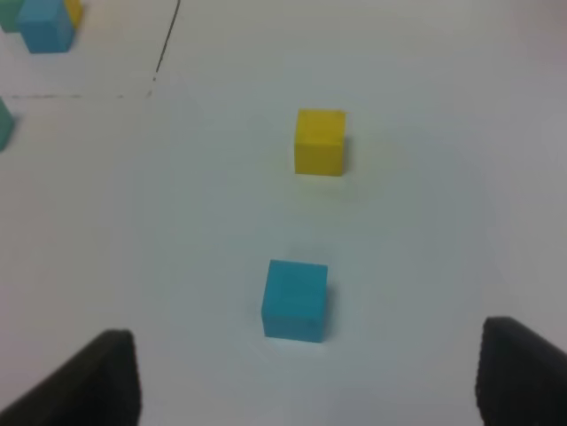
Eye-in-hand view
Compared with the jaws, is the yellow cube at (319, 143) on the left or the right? right
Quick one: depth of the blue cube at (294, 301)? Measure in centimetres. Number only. 34.1
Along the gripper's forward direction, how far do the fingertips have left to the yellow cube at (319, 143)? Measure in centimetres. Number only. 31.9
